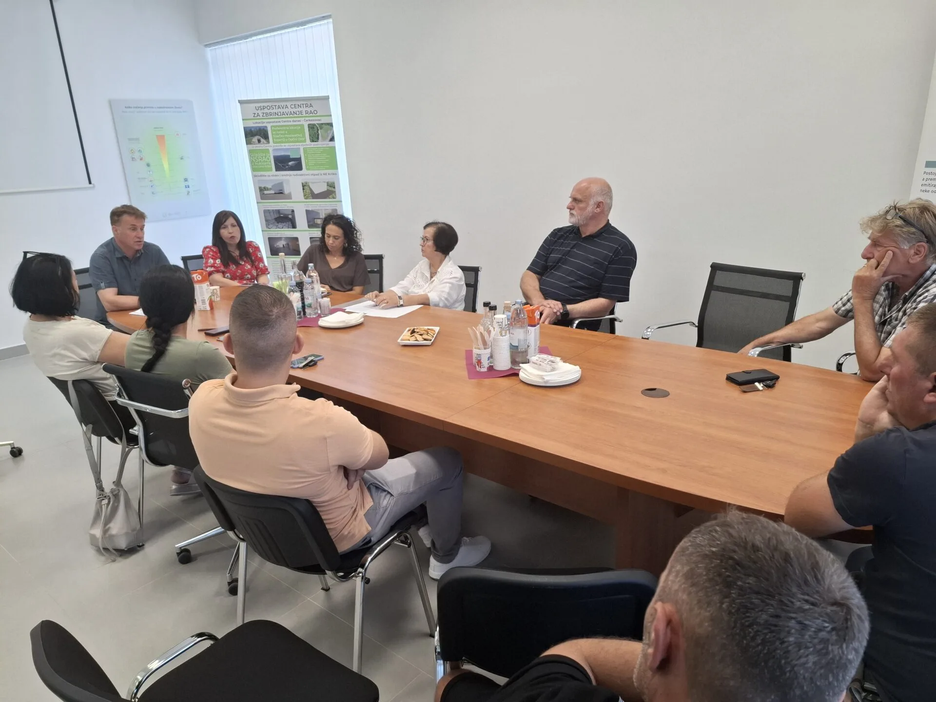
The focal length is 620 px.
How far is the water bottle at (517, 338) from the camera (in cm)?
256.4
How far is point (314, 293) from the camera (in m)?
3.620
